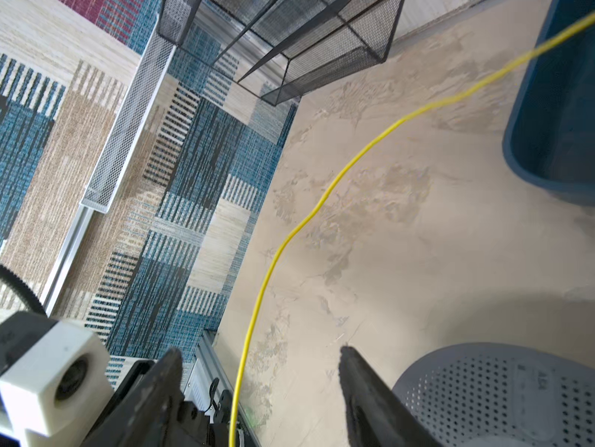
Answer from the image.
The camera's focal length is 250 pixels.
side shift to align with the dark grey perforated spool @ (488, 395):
Right 17 cm.
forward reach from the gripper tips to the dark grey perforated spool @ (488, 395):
5 cm.
